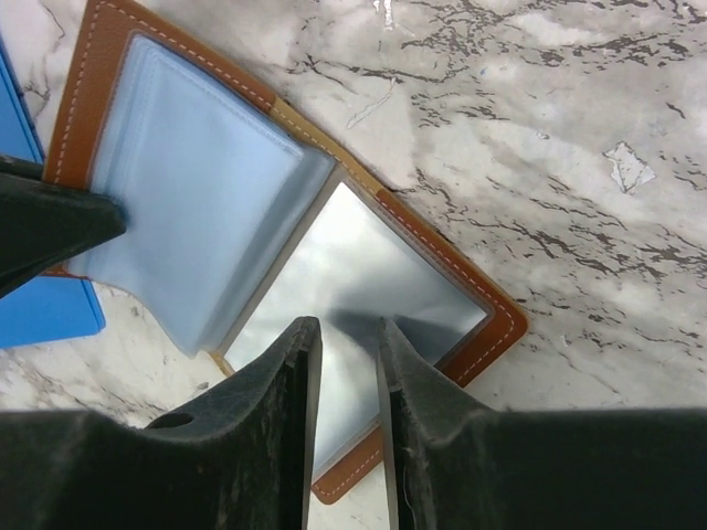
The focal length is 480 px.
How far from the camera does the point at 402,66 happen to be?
0.131 m

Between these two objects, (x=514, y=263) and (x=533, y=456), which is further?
(x=514, y=263)

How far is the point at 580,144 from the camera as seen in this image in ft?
0.379

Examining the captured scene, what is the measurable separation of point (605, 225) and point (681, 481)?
10.0 centimetres

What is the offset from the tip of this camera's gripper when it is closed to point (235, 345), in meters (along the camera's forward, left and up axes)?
(0.040, 0.044, -0.012)

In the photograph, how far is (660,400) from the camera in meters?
0.122

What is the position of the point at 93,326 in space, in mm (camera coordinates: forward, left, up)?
(234, 126, -30)

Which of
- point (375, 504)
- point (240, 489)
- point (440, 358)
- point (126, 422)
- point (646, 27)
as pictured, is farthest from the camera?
point (126, 422)

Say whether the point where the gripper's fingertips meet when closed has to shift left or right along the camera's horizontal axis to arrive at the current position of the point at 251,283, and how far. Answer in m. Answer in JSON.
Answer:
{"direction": "left", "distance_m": 0.034}

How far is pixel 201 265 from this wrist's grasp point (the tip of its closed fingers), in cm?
5.5

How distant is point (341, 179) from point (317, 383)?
64mm

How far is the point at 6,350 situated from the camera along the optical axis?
0.285 metres

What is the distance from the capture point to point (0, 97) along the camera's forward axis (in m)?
0.215

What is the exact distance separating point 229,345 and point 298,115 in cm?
9.5

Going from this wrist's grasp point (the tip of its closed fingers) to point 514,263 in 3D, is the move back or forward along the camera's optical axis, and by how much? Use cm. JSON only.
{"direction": "back", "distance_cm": 1.8}

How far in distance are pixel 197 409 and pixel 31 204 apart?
4.26 inches

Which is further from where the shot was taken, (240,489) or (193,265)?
(193,265)

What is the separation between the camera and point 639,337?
0.397 ft

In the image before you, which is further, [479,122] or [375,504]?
[375,504]

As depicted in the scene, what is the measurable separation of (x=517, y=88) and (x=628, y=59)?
2.5 cm

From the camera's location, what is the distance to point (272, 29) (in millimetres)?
147

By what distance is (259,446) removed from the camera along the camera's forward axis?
74 mm

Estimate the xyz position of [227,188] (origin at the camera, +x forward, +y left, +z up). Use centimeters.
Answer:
(15.0, 3.9, 2.4)

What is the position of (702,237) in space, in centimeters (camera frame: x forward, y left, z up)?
(10.9, -8.1, 0.6)

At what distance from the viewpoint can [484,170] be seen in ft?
0.420

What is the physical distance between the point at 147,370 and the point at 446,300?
0.153m

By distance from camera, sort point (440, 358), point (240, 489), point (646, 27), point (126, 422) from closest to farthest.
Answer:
point (240, 489), point (646, 27), point (440, 358), point (126, 422)
